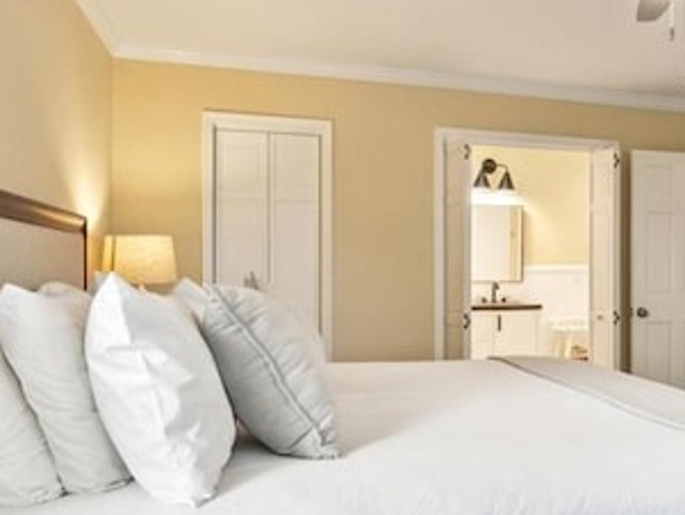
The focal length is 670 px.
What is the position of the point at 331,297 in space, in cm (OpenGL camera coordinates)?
(-4, -25, -434)

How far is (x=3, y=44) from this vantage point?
2.42 m

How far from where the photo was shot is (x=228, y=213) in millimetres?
4332

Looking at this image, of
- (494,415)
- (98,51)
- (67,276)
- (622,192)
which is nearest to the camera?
(494,415)

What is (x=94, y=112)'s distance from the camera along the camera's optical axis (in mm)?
3790

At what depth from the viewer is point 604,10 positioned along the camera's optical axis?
10.2 feet

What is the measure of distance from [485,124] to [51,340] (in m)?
3.45

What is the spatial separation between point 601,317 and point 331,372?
8.23ft

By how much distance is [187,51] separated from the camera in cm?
422

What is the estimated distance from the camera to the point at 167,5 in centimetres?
354

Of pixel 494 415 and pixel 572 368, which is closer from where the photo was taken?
pixel 494 415

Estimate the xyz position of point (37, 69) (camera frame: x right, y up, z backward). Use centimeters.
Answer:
(-107, 69, -279)

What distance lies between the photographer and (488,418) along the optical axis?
77.4 inches

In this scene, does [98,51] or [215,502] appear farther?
[98,51]

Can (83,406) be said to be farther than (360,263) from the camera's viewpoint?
No

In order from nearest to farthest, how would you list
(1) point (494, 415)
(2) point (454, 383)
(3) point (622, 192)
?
(1) point (494, 415)
(2) point (454, 383)
(3) point (622, 192)

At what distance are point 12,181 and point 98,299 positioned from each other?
1172mm

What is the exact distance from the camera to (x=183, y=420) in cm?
146

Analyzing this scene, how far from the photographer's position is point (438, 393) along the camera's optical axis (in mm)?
2447

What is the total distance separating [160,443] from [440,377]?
1.55 m

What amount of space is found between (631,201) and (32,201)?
3618mm

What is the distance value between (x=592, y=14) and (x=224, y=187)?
7.75ft

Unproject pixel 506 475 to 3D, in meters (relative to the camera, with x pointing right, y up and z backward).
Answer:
(0.36, -0.48, -1.44)
